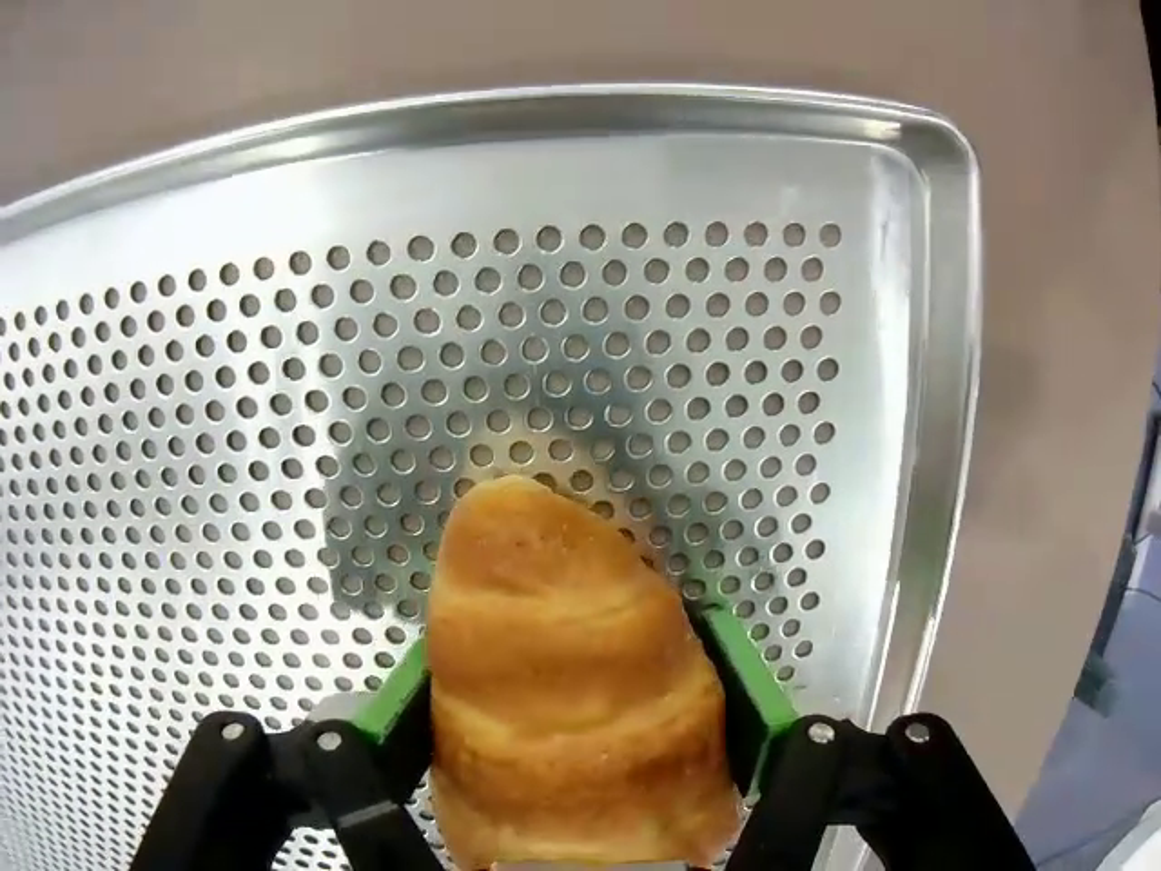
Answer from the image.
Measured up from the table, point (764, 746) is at 0.053 m.
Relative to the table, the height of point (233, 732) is 0.054 m.
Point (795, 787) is 0.068 m above the table.
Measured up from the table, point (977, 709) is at 0.000 m.
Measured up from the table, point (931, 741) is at 0.062 m.
